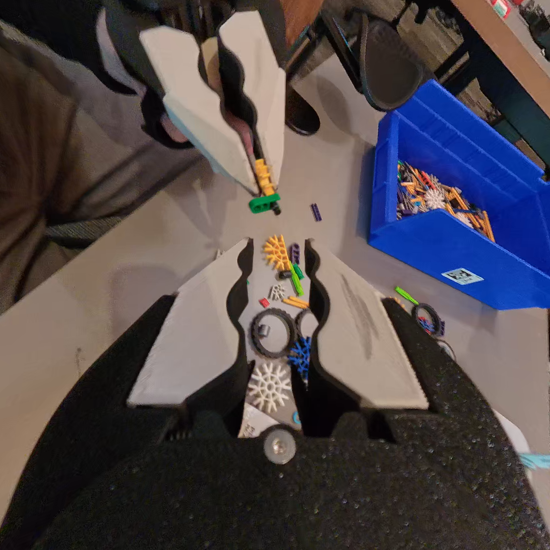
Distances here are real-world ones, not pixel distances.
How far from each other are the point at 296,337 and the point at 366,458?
8.11 inches

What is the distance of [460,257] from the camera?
31.3 centimetres

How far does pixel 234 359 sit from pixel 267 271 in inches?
7.88

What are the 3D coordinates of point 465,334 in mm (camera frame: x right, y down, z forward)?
(259, 80, 368)

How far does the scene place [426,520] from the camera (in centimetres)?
4.3

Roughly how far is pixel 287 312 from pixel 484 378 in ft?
0.969

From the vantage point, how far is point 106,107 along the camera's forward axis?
0.354m

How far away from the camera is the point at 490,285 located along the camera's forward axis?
0.355m

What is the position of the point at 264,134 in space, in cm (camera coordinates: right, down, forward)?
(-0.5, -6.6, 12.8)

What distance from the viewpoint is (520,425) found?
35.6 cm

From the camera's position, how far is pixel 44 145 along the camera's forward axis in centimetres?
31.0

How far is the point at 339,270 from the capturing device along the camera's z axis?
0.357ft

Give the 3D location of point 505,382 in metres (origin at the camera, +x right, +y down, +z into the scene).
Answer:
(0.318, 0.147, 0.371)

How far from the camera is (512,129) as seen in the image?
59.2 centimetres

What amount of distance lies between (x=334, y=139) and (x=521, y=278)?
29.3 cm

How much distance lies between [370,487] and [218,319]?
0.186 feet

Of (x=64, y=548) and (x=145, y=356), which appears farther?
(x=145, y=356)

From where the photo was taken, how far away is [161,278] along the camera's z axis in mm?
228

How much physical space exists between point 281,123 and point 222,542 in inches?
5.92
